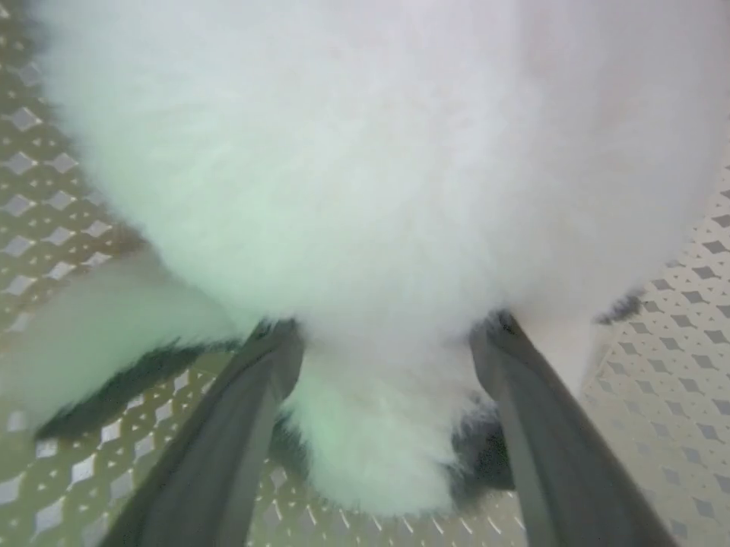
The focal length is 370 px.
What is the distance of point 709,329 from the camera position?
15.5 centimetres

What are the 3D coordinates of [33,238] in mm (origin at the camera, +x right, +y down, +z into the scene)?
(-92, -10, 106)

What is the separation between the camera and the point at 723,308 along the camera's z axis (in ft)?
0.50

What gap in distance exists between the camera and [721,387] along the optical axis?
0.14 m

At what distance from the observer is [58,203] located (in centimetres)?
11.1

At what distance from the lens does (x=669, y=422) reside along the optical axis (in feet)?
0.52

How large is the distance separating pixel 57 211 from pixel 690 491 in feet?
0.82

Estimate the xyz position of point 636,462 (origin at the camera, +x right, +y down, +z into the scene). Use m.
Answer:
(0.127, 0.090, 0.164)

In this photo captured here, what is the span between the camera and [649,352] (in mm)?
178

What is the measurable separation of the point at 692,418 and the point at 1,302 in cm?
25.2

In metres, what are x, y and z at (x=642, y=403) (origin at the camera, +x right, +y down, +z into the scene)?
(0.137, 0.065, 0.173)

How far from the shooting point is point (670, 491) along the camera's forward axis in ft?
0.48

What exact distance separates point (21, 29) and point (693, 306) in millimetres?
262

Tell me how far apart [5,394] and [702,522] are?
23.9cm

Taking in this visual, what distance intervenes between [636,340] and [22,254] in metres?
0.25

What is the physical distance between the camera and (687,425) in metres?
0.15

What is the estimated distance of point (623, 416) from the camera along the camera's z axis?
0.18m
